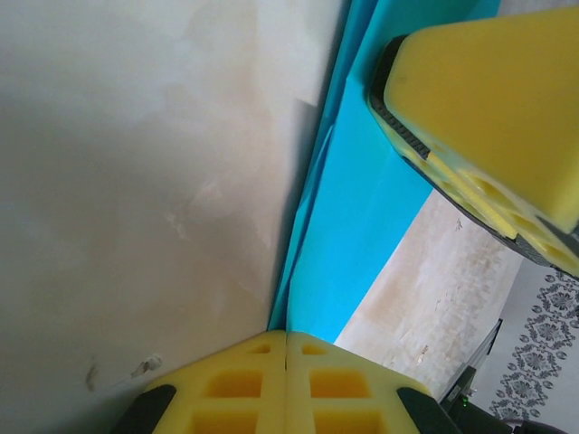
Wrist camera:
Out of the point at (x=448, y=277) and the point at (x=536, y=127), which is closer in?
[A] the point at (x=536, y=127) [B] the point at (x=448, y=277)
A
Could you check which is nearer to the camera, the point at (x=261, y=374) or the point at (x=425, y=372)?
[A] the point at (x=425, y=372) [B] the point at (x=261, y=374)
B
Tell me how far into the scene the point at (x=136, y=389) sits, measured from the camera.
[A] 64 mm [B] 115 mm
A
